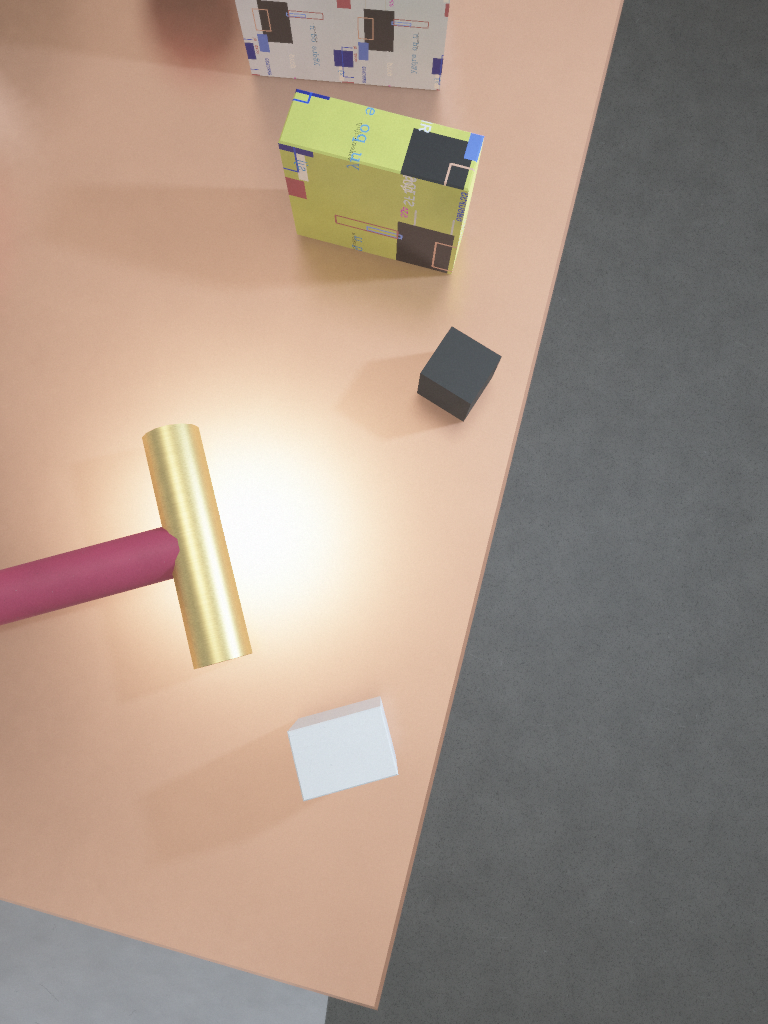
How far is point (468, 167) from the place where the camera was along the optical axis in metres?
0.286

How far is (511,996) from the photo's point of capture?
1104mm

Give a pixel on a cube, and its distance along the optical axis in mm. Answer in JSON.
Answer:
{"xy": [457, 373], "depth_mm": 315}

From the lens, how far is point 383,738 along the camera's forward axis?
0.904 ft

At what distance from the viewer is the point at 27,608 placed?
0.302 meters

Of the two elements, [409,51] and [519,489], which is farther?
[519,489]

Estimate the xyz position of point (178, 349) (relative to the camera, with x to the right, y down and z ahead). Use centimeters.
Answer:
(-10.5, -8.3, 34.5)

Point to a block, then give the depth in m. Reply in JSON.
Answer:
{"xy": [342, 748], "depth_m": 0.275}

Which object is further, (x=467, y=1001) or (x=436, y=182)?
(x=467, y=1001)

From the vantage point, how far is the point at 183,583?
30.1 cm

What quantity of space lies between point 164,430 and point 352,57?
0.221 metres

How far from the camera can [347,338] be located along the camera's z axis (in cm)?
34.7

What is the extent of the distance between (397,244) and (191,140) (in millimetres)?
131

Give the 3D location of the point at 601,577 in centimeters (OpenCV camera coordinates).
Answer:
(39.0, 11.8, 121.7)

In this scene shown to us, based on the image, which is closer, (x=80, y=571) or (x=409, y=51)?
(x=80, y=571)

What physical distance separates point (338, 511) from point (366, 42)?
0.238m

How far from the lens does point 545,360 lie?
128.4 cm

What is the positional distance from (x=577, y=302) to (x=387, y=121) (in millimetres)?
1106

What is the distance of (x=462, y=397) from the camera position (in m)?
0.313
